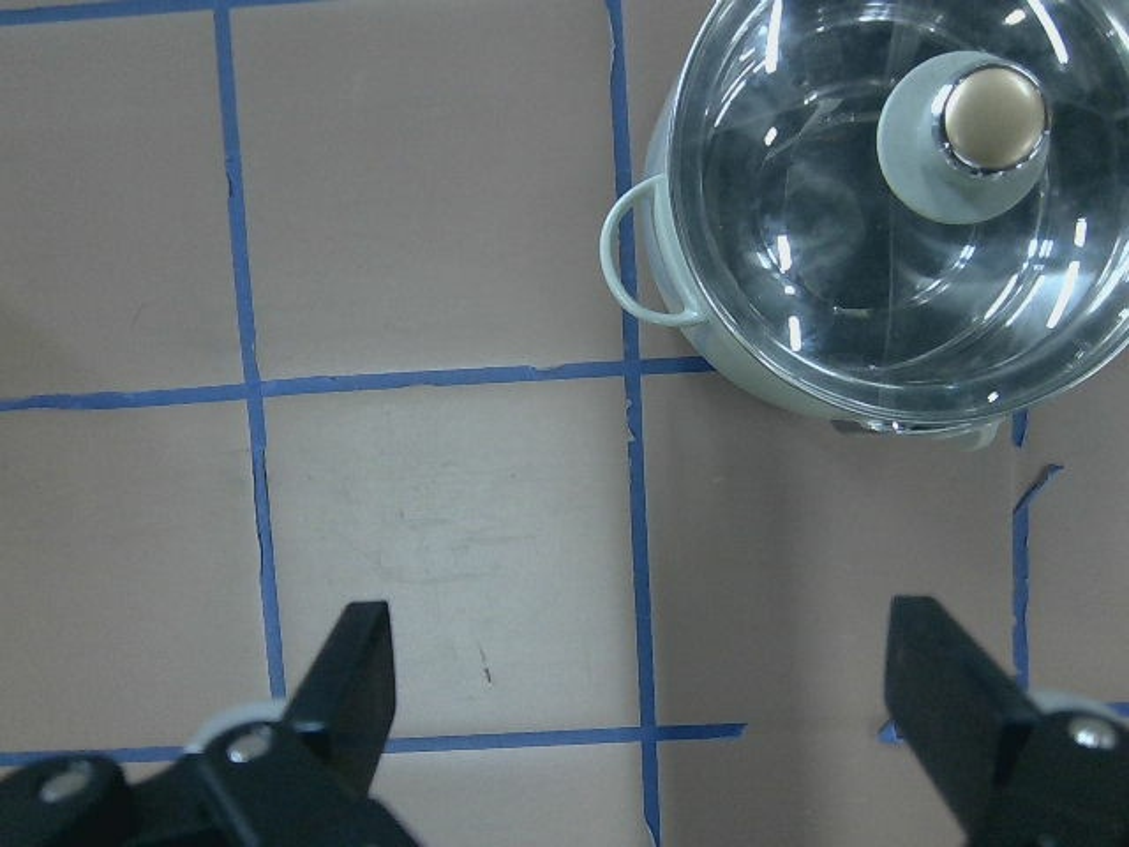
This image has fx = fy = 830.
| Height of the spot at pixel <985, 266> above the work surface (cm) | 5.3 |
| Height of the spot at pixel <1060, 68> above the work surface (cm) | 10.2 |
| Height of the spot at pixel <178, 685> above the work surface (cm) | 0.0 |
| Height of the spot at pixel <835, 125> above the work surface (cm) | 3.8 |
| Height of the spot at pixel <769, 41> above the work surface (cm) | 8.6 |
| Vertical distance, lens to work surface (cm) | 51.0 |
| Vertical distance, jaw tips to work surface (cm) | 35.5 |
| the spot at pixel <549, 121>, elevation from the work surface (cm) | 0.0 |
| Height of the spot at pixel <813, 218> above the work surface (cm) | 3.1 |
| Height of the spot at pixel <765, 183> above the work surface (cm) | 3.2 |
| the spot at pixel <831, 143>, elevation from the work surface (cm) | 3.5 |
